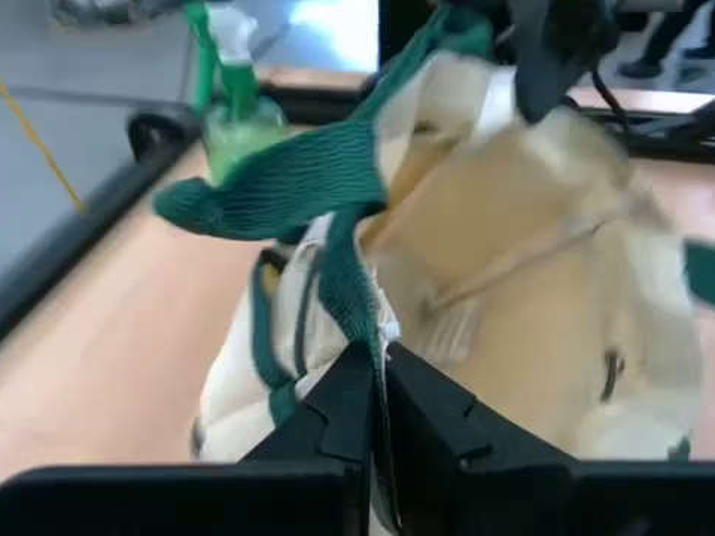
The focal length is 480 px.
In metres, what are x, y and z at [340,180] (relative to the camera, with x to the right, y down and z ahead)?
(-0.005, -0.023, 0.129)

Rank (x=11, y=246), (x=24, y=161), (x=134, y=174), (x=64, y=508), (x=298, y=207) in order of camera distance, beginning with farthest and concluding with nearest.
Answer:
(x=24, y=161) > (x=11, y=246) > (x=134, y=174) > (x=298, y=207) > (x=64, y=508)

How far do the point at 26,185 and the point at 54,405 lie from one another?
2.16m

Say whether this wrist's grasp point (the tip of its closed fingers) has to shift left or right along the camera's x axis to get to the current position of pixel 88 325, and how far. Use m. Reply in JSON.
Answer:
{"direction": "left", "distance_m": 0.196}

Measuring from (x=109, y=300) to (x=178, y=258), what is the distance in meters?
0.06

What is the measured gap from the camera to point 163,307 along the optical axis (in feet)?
1.14

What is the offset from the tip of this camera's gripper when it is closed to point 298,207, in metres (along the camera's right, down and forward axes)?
(-0.018, -0.036, 0.019)

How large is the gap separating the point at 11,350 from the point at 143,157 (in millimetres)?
240

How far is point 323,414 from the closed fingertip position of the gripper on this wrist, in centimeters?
4.1

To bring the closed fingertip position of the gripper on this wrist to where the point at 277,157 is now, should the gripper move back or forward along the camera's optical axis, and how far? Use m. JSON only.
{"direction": "forward", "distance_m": 0.021}

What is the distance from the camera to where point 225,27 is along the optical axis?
14.64 inches

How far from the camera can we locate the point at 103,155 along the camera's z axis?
2171 mm

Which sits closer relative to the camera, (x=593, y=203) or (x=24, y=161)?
(x=593, y=203)

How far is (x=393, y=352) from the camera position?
99mm

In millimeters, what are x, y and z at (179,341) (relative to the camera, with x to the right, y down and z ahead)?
(-123, 51, 324)

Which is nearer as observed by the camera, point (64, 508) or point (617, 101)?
point (64, 508)

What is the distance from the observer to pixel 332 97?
587mm

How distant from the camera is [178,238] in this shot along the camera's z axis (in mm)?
408

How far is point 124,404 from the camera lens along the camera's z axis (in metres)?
0.29

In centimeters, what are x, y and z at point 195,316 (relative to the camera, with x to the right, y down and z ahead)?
(-11.7, 3.5, 34.1)

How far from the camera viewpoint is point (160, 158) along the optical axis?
480mm

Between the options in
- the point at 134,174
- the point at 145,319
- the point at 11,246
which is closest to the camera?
the point at 145,319

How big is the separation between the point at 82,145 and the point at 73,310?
2.31 meters

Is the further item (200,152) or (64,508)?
(200,152)

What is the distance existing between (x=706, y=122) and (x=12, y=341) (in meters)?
0.62

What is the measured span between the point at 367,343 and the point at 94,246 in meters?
0.37

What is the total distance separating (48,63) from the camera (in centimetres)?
307.8
